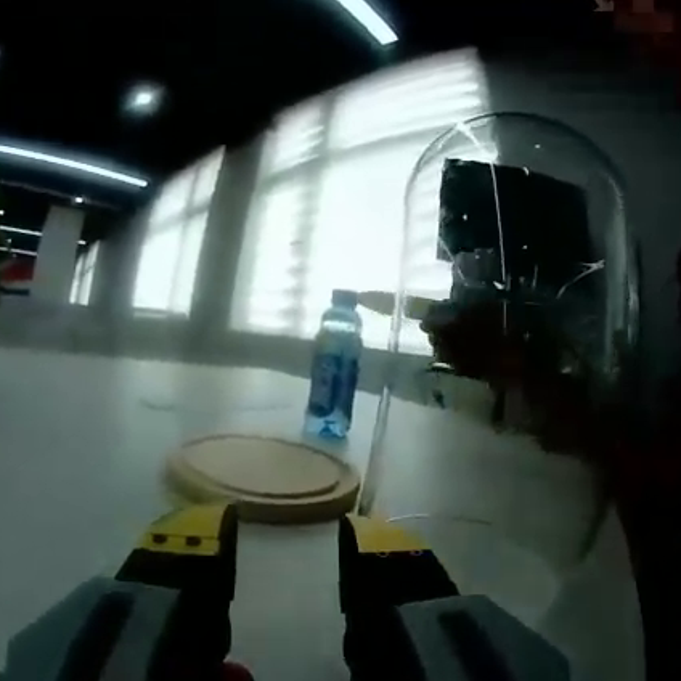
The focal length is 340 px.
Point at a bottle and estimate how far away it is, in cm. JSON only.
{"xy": [338, 339], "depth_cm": 47.3}
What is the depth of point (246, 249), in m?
2.287
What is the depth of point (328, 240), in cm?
179.4
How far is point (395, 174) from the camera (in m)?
1.510
